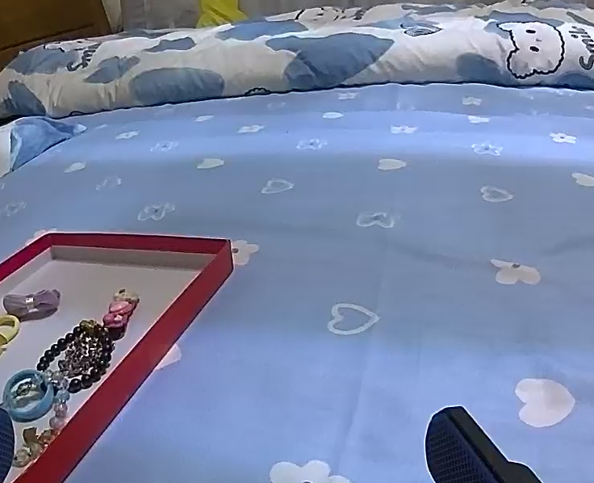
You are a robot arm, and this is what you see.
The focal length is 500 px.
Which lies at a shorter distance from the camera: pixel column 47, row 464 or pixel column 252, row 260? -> pixel column 47, row 464
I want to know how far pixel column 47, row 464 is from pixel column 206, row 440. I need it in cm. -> 8.4
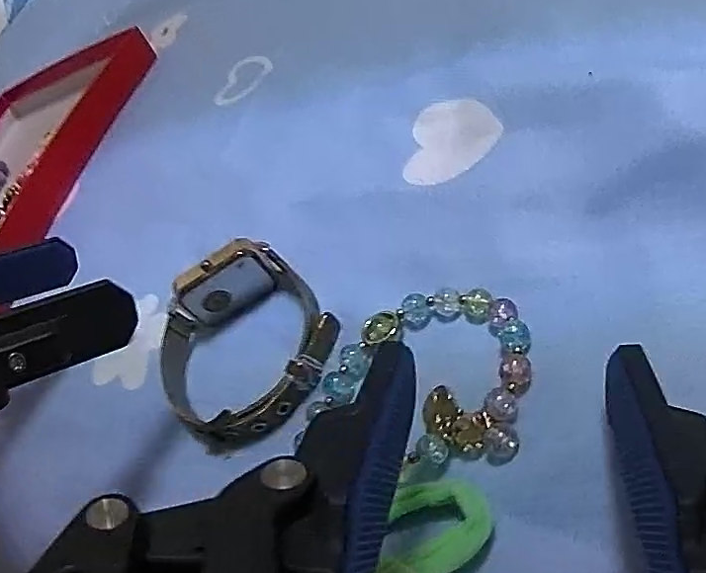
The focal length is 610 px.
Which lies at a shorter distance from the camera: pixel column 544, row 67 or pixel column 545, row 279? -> pixel column 545, row 279
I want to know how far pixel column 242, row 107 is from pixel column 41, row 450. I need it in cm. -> 18.0
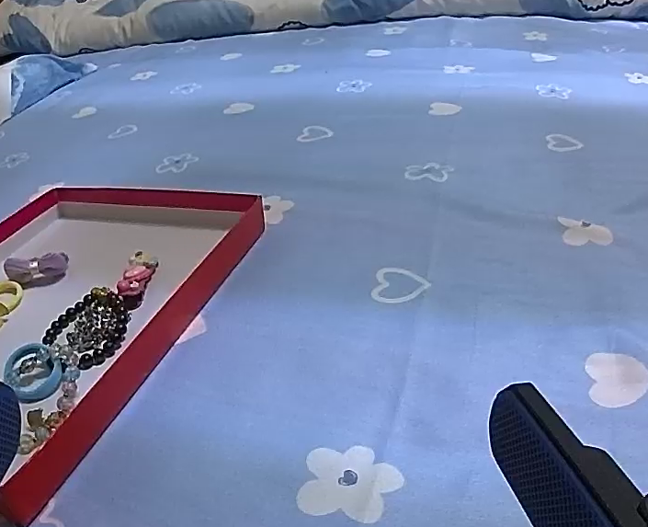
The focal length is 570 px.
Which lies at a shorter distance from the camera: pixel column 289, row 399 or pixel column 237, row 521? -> pixel column 237, row 521
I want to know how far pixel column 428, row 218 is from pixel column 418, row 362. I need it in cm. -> 14.8
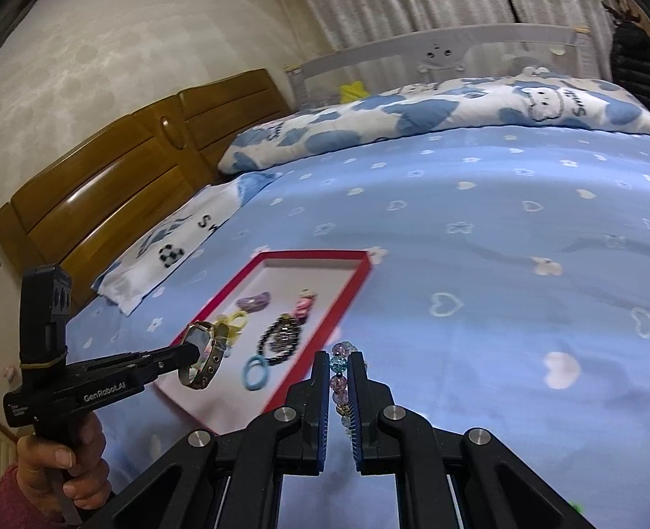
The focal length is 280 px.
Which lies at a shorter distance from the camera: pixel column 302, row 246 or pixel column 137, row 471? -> pixel column 137, row 471
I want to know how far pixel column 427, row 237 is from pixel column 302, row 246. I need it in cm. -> 21.9
